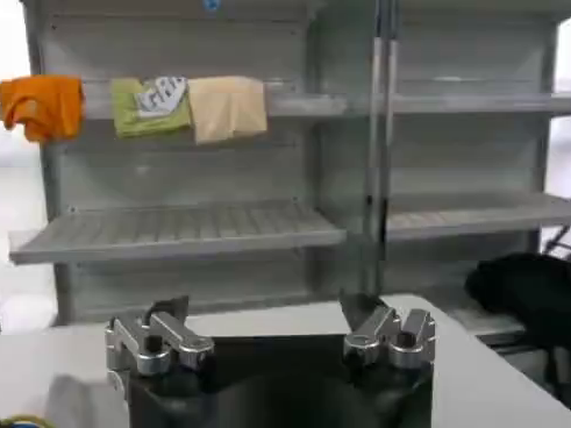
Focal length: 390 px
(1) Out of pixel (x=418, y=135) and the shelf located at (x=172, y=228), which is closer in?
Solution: The shelf located at (x=172, y=228)
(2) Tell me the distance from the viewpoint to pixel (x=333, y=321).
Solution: 51.3 centimeters
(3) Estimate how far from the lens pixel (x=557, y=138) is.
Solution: 167.1 centimeters
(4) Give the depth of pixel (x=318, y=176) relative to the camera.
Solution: 141.8 centimeters
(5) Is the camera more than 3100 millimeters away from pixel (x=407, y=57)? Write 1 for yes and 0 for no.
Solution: 0
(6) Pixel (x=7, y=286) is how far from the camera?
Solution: 126.5 centimeters
